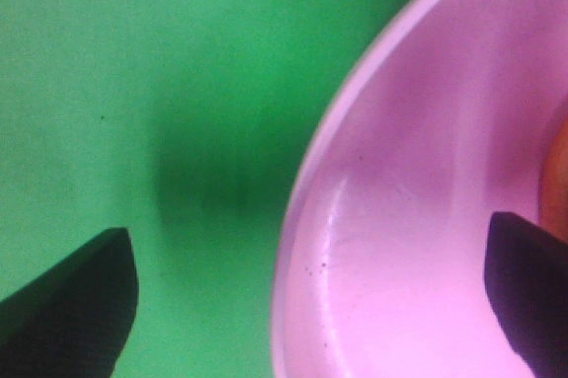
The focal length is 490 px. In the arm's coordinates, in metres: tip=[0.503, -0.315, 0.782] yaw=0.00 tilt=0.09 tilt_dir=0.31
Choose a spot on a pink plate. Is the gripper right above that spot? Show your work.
Pink plate: pixel (420, 234)
Spot straight below the gripper: (291, 204)
Gap right in the image ≈ 0.034 m
Gap up in the image ≈ -0.003 m
Image right, in the arm's axes = (cos(yaw), sin(yaw)) = (cos(0.00), sin(0.00)) = (1.000, 0.000)
Image up, in the arm's axes = (-sin(yaw), cos(yaw)) = (0.000, 1.000)
Move = gap right · image right + gap up · image up = 0.034 · (1.000, 0.000) + (-0.003) · (0.000, 1.000) = (0.034, -0.003) m
New position = tip + move = (0.503, -0.315) + (0.034, -0.003) = (0.537, -0.318) m
Length of the move = √(0.034² + (-0.003)²) = 0.034 m
Lined up (within 0.02 m)? 0.034 ≥ 0.02, so no
